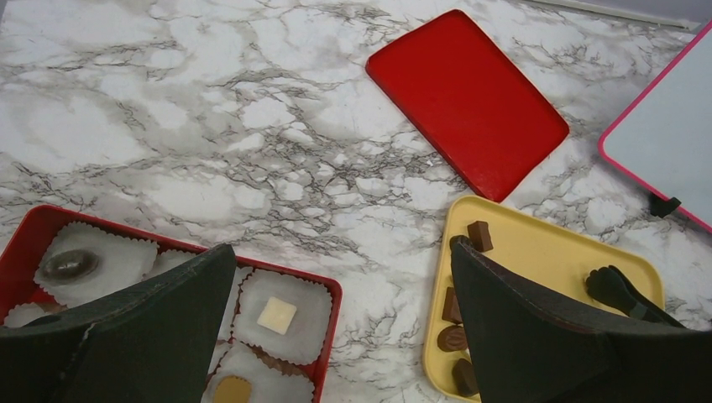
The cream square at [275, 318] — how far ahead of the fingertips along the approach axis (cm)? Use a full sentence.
Counting only the direction the gripper points, the cream square at [275, 318] is ahead of the jaw tips by 5.1 cm.
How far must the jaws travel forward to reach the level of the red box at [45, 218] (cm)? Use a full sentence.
The remaining forward travel before the fingers are even with the red box at [45, 218] is 9.5 cm.
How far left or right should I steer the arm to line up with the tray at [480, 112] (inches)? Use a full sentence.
The left/right displacement of the tray at [480, 112] relative to the tool tip is 6.9 in to the right.
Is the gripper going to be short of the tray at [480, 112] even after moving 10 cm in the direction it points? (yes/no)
yes
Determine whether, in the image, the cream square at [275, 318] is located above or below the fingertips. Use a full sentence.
In the image, the cream square at [275, 318] is below the fingertips.
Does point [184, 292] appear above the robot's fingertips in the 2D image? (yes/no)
No.
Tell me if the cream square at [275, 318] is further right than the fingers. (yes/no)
no
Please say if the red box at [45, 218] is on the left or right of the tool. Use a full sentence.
To reach the red box at [45, 218], the hand has to go left.
